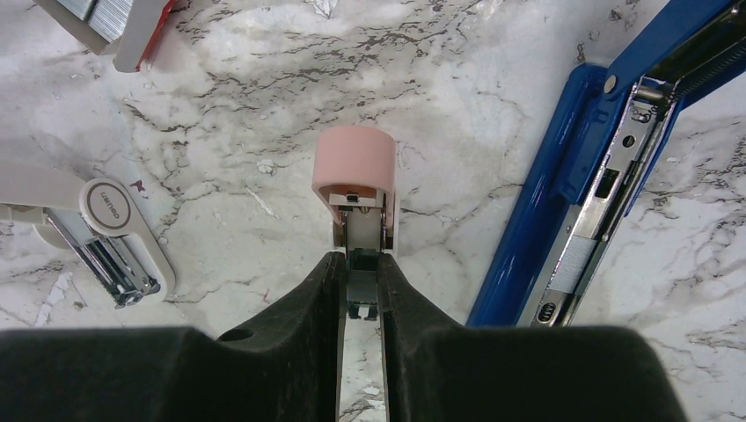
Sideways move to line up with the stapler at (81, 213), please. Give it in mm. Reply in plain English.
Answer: Measured left/right from the fingertips, the stapler at (81, 213) sits 115mm to the left.
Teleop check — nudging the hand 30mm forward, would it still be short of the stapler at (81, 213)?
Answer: No.
